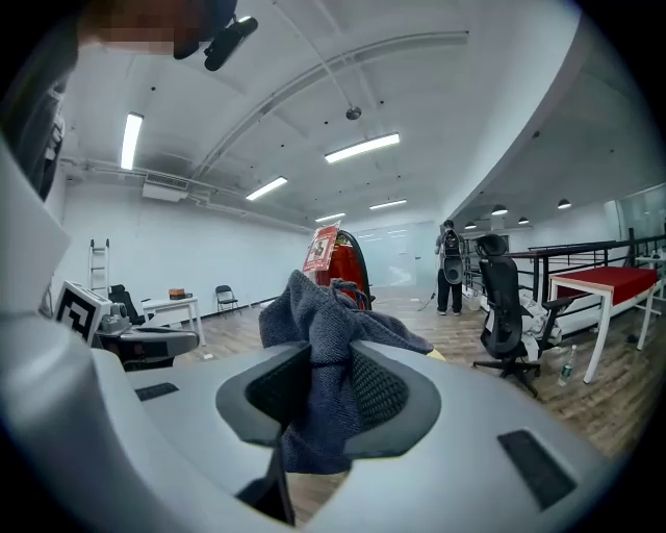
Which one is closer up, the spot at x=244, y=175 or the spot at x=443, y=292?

The spot at x=443, y=292

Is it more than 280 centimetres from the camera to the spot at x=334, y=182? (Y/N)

Y

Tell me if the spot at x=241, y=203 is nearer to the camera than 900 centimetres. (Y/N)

Y

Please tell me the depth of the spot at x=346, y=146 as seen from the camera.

Around 307 centimetres

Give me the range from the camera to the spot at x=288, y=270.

Around 600 centimetres

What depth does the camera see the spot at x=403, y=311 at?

Around 291 centimetres

